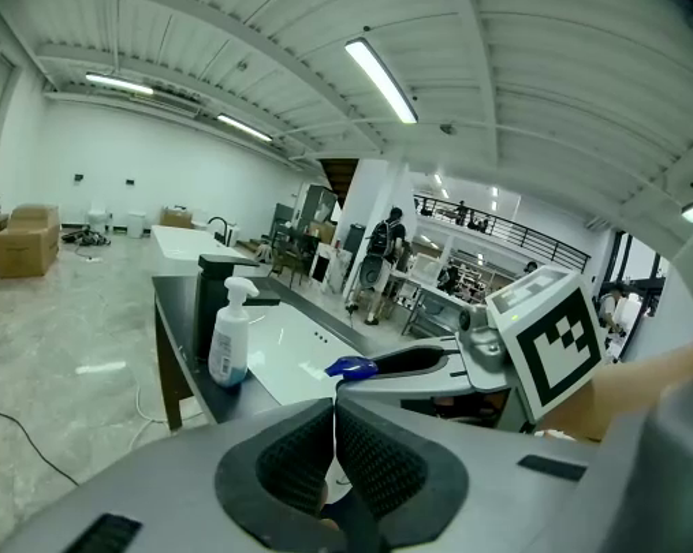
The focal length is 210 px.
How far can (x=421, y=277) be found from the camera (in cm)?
316.9

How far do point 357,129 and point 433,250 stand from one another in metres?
2.70

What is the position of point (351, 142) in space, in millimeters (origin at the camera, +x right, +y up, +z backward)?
(131, 2605, -3721)

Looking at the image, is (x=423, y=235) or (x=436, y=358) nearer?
(x=436, y=358)

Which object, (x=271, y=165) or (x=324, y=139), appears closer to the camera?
(x=324, y=139)

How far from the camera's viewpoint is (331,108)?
276.5 cm

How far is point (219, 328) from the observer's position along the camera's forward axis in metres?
0.26

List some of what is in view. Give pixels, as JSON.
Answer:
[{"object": "white ceiling", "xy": [238, 34]}]

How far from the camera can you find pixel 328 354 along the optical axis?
575 mm

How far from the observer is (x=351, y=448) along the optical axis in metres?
0.08

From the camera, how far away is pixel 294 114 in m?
3.17

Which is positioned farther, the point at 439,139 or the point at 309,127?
the point at 309,127

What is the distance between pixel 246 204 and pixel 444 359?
18.212 ft

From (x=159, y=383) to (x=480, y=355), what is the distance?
59.51 inches

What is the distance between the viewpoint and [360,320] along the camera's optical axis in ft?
9.87

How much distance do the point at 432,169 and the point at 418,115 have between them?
1180mm

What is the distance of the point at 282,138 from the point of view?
4090 millimetres

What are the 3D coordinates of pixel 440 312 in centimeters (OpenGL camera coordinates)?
(140.7, -50.6, -291.9)
